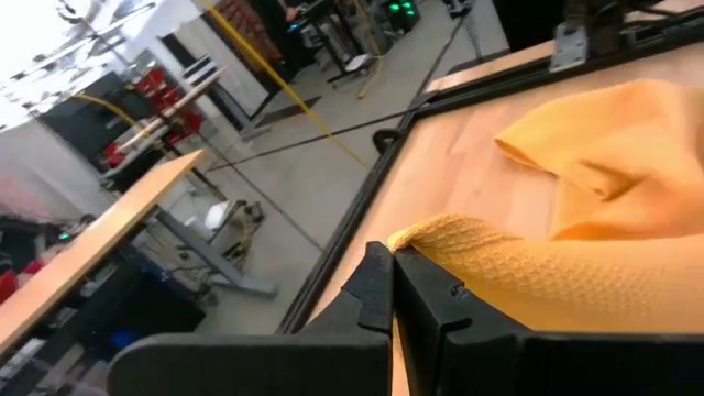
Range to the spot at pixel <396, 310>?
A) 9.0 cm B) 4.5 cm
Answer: A
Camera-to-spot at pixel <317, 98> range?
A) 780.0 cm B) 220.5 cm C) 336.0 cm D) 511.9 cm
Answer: D
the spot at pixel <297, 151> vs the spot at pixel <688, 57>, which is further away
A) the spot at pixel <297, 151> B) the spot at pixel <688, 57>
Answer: A
